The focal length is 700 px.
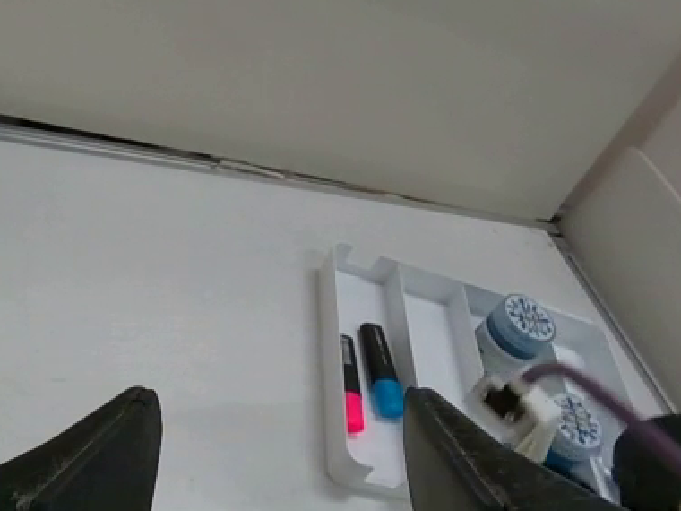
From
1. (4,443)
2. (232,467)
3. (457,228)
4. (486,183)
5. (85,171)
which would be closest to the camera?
(4,443)

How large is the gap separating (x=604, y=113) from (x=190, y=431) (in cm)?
72.6

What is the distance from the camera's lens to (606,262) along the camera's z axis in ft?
3.405

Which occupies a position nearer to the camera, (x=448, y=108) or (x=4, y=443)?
(x=4, y=443)

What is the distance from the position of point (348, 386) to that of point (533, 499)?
0.534m

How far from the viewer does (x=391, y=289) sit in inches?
29.29

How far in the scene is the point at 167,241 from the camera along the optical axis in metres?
0.661

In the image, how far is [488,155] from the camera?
0.955 metres

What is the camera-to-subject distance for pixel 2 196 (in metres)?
0.607

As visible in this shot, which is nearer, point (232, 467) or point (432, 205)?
point (232, 467)

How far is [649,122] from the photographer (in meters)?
1.009

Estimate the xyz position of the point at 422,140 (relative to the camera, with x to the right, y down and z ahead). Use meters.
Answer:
(0.101, -0.141, 0.898)

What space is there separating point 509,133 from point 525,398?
61.4cm

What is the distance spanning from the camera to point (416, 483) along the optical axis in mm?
128

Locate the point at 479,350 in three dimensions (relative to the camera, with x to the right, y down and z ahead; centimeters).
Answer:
(14.3, 9.9, 72.3)

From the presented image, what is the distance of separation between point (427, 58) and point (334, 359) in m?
0.378

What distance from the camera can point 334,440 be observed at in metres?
0.563

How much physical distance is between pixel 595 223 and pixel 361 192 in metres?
0.395

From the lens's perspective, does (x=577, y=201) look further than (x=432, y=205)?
Yes

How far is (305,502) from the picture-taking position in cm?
52.5

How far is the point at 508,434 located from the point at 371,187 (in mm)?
566

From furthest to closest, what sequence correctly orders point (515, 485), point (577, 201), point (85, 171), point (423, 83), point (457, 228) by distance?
point (577, 201) → point (457, 228) → point (423, 83) → point (85, 171) → point (515, 485)

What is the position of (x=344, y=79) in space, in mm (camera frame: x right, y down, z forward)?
(4, -191, 791)
